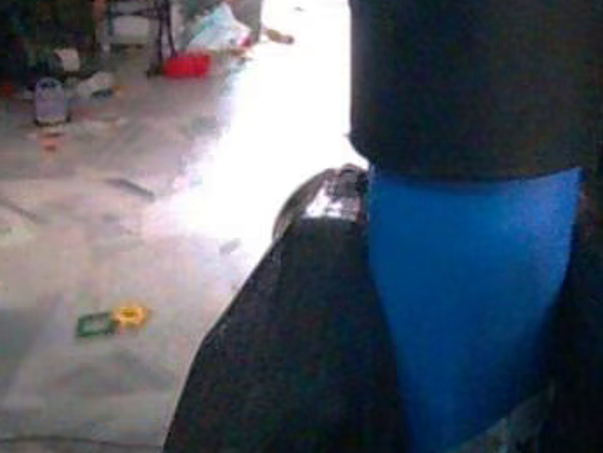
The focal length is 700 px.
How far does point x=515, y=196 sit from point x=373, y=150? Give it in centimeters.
1.4
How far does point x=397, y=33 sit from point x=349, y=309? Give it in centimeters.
2.6
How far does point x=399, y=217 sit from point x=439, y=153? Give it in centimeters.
0.9
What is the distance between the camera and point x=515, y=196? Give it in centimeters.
6.1
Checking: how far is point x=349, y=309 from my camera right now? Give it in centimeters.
6.7
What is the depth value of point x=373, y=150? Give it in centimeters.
6.5
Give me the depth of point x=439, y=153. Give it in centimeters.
6.0
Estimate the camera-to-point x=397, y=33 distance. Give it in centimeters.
6.0
